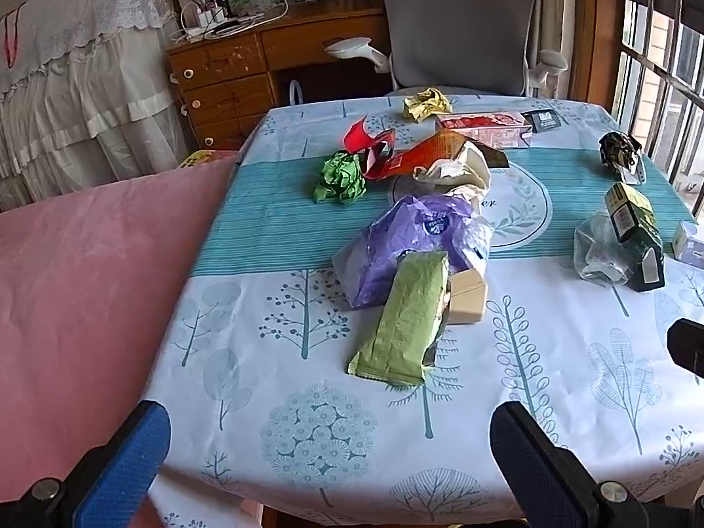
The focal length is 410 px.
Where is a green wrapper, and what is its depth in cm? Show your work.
Pixel: (403, 319)
Endpoints: (383, 381), (428, 251)
Size in pixels = sqrt((428 - 383)^2 + (381 - 251)^2) = 138 px
Actual size ≈ 11.8 cm
Depth = focal length * actual size / size in pixels = 410 * 11.8 / 138 = 35.1 cm
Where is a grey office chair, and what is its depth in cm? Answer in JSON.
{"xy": [459, 21], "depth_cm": 96.7}
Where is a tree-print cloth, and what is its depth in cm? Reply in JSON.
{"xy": [557, 395], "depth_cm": 28.6}
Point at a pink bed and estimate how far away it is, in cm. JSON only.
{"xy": [0, 342], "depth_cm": 63.8}
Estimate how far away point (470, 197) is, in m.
0.412
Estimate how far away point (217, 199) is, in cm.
79.0
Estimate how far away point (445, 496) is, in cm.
26.6
